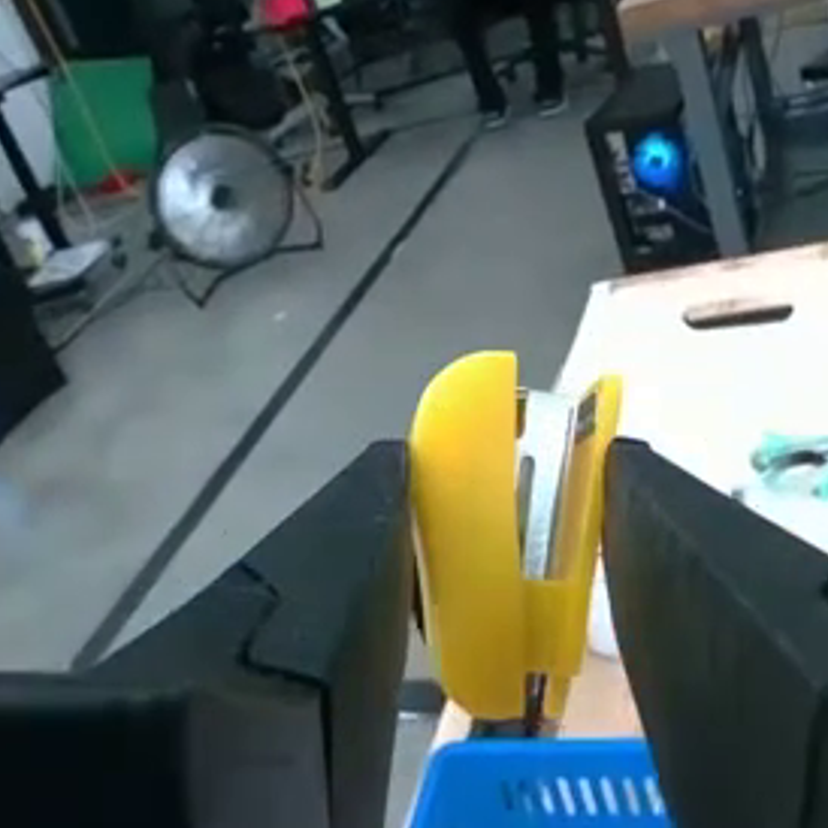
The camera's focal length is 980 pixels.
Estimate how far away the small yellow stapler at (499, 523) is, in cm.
10.1
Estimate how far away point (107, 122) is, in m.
5.17
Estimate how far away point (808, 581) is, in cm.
7.1
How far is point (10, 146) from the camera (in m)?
4.20
